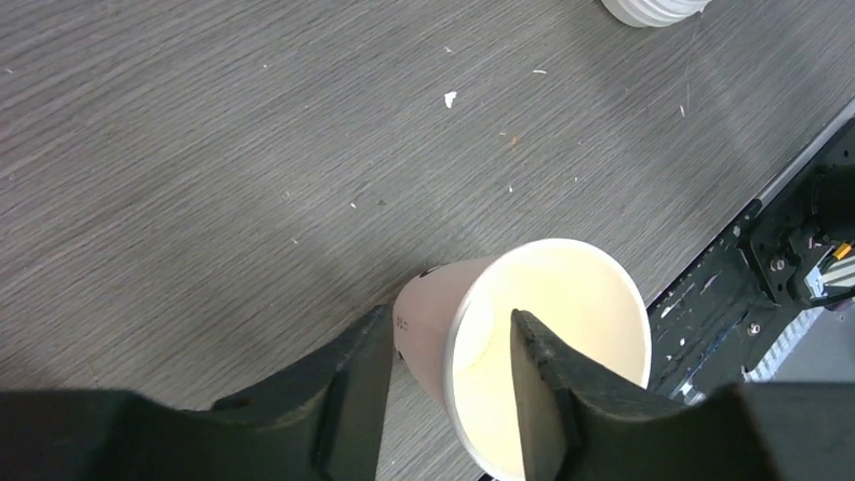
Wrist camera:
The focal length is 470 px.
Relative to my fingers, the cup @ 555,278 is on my right.
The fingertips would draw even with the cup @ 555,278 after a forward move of 4.1 centimetres.
